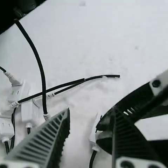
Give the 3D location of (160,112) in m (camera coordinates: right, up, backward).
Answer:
(0.051, -0.019, -0.111)

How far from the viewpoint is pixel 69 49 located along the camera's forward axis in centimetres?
31.8

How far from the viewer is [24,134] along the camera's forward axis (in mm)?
257

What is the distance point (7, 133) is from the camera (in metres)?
0.24

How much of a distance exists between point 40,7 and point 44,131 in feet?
1.22

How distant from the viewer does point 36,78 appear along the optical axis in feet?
0.98

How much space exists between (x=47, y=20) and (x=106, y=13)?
0.438 feet

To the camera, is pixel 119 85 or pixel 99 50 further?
pixel 99 50

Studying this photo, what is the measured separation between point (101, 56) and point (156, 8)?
15.5cm

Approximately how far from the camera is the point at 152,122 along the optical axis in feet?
0.78

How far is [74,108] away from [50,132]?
0.547ft

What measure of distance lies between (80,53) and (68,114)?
20.8 centimetres

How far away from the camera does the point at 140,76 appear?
0.27 metres

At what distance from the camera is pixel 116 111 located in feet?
0.40

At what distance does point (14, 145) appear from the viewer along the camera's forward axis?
0.828 feet

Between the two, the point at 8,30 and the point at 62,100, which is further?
the point at 8,30

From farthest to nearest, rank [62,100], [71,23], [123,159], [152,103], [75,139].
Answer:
[71,23] → [62,100] → [75,139] → [152,103] → [123,159]

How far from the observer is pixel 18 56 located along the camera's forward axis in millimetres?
328

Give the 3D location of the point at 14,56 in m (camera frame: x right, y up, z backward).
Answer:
(-0.148, 0.058, -0.330)

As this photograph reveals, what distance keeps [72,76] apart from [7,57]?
155mm

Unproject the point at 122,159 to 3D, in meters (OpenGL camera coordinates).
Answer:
(0.017, -0.035, -0.075)

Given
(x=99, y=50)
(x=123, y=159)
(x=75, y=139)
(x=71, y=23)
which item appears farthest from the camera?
(x=71, y=23)

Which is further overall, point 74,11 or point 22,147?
point 74,11
